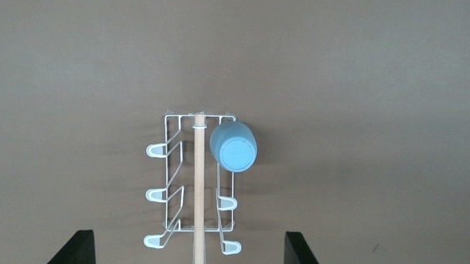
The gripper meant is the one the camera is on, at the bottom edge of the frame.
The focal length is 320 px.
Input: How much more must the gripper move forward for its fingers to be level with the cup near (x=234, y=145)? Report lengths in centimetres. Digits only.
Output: 30.4
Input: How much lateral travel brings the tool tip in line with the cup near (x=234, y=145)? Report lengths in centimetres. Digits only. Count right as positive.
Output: 4.5
